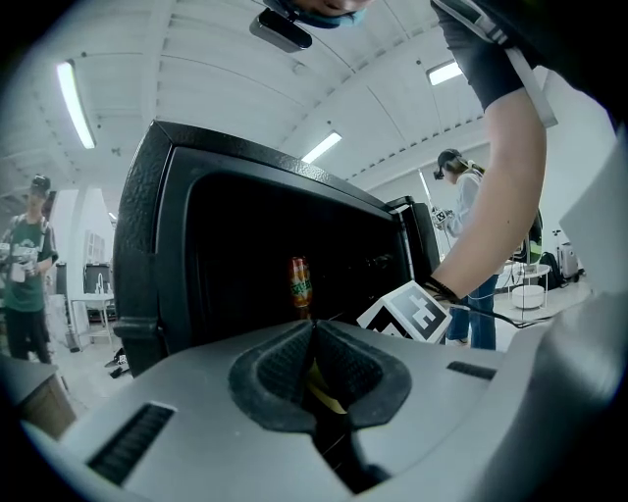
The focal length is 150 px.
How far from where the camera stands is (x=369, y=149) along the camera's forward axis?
2.482 metres

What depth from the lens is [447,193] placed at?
7.987ft

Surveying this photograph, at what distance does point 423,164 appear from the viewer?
251.2cm

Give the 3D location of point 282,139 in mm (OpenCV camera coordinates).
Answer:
(-539, -1818, 2110)

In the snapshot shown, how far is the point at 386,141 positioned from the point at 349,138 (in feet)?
2.365

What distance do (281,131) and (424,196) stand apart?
316.7 centimetres

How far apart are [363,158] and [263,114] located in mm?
2094

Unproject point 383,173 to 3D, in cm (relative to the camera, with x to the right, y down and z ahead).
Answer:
(165.3, -183.9, 317.4)

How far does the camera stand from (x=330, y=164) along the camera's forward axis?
2.902m

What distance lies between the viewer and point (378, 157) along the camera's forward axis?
270.7 centimetres

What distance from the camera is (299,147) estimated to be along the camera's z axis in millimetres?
2340

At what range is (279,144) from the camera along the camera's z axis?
2209mm

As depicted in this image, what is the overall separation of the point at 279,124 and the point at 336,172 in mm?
1745

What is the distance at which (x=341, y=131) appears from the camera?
80.41 inches

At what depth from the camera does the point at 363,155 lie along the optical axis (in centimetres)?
265.0

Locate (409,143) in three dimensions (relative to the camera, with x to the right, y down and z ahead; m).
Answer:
(1.847, -2.056, 2.237)

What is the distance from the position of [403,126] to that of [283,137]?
6.692 ft
